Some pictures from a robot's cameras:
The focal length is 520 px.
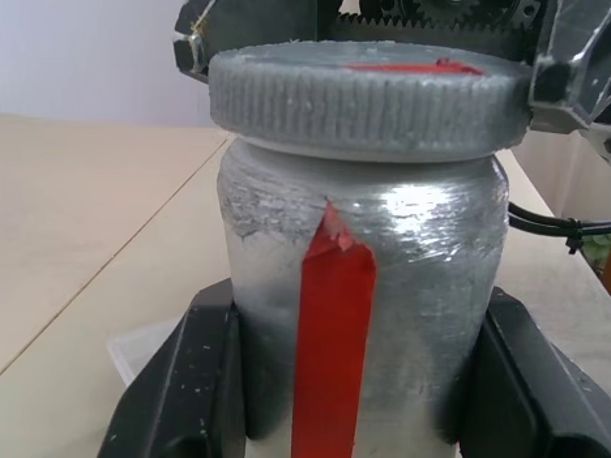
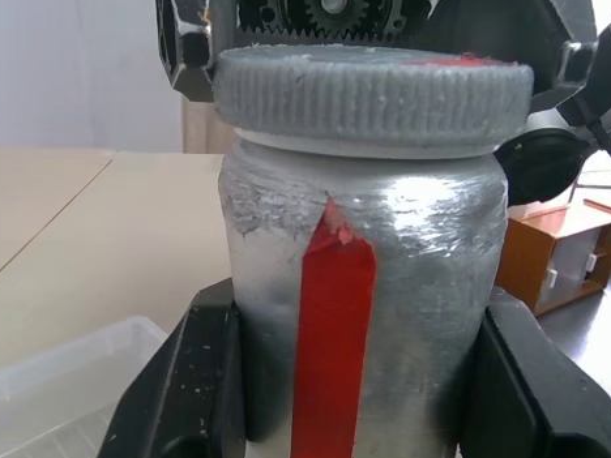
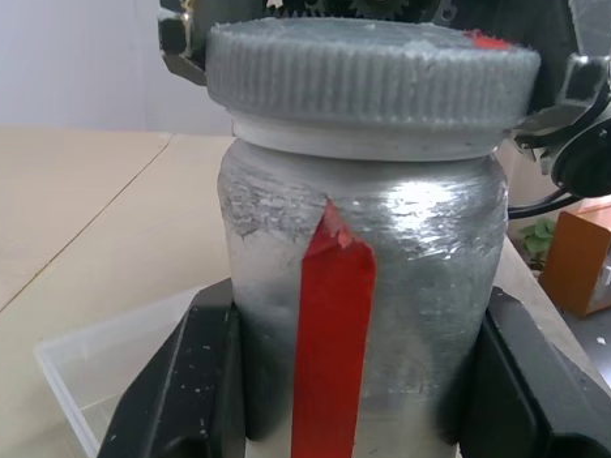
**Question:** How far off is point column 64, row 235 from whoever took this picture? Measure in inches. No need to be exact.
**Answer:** I'd estimate 16 inches.

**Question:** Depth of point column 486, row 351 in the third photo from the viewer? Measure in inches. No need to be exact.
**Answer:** Around 3 inches.

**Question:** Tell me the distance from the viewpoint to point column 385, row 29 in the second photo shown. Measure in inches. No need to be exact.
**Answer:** The camera is 5 inches from point column 385, row 29 in the second photo shown.

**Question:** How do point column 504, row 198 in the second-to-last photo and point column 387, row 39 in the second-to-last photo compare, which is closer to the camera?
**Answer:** point column 504, row 198 in the second-to-last photo

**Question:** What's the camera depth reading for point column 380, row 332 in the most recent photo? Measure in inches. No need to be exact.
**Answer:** 3 inches or so.

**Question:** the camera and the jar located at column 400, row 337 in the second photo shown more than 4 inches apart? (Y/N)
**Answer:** N

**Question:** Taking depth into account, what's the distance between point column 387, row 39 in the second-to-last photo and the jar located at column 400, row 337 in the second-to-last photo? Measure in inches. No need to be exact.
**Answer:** Close to 3 inches.

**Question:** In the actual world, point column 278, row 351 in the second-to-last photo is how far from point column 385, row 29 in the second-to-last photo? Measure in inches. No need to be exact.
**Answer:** Best guess: 3 inches.

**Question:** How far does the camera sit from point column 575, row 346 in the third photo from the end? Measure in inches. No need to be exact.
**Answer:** 12 inches.

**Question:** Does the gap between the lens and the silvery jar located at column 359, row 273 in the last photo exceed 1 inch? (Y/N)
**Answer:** Y

